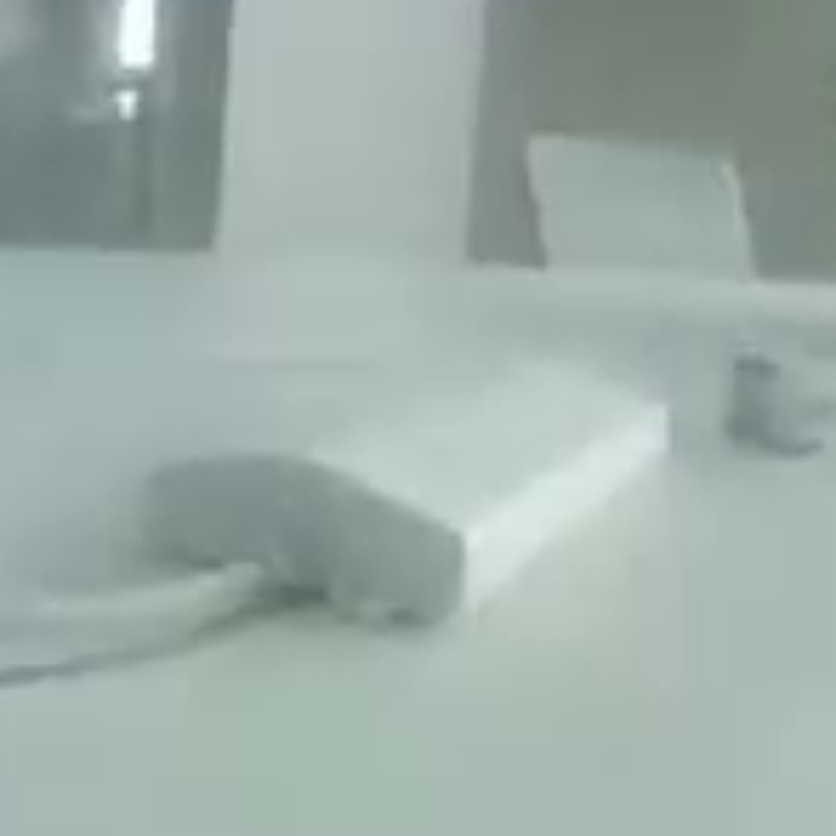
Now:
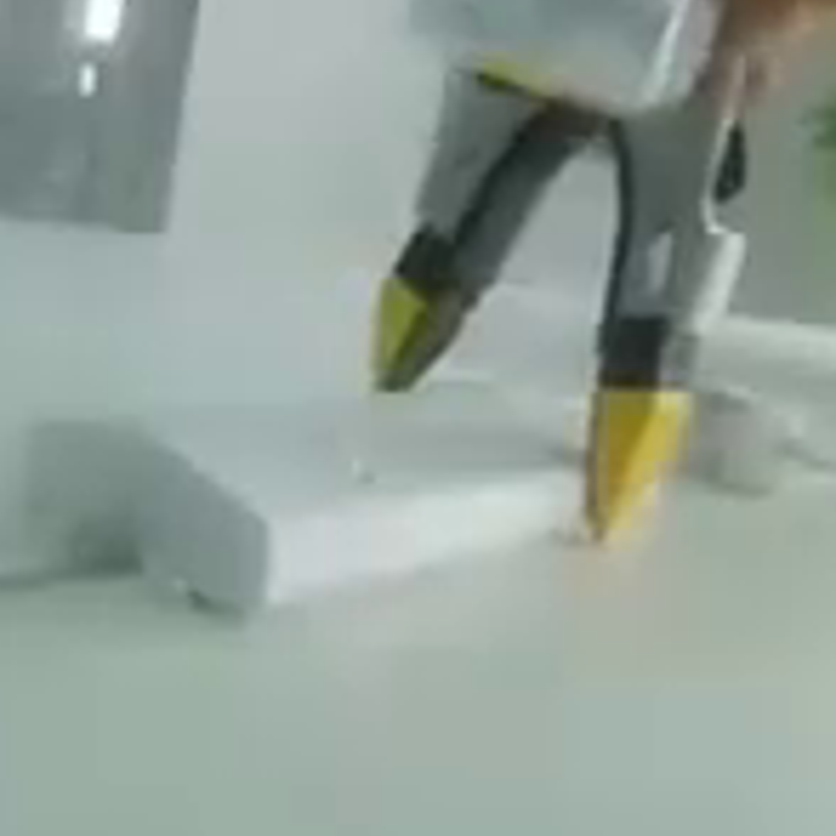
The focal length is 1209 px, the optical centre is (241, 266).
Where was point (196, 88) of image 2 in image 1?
[234, 103]
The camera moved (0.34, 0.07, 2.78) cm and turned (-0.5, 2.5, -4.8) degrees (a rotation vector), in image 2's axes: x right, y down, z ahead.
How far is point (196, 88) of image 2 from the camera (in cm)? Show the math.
Match in image 1: (234, 103)
Lens distortion: small
Corrected for the turn = (234, 103) rotated by (0.5, -2.5, 4.8) degrees = (195, 90)
Shift in y = 90 - 88 = 2 px, too small to triangulate
Depth by eye ≈ 292.1 cm
